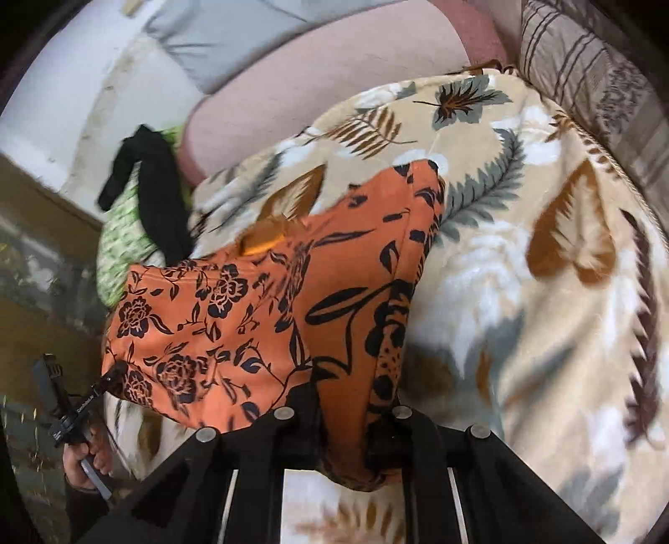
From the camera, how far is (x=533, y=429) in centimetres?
12.7

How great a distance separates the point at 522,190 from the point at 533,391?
19.3cm

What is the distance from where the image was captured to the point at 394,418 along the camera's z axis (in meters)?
0.08

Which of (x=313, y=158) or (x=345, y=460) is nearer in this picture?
(x=345, y=460)

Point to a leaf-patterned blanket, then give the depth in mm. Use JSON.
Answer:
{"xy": [523, 272], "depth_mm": 179}

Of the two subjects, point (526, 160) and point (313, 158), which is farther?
point (313, 158)

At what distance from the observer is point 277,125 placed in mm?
419

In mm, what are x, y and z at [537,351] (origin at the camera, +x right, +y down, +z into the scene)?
(148, 43, 147)

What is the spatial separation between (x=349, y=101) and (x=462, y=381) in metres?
0.45

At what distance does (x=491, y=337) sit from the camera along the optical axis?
0.583 ft

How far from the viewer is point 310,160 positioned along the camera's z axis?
0.39 metres

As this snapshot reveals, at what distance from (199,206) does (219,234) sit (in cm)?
12.7

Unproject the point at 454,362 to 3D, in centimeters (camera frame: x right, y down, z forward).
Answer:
(9.3, 5.5, 18.7)

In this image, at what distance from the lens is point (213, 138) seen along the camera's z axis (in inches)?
17.87

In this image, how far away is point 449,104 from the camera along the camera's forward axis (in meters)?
0.29

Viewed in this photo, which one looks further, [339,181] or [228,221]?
[228,221]

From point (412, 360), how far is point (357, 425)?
0.436 feet

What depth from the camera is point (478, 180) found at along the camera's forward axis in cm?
23.0
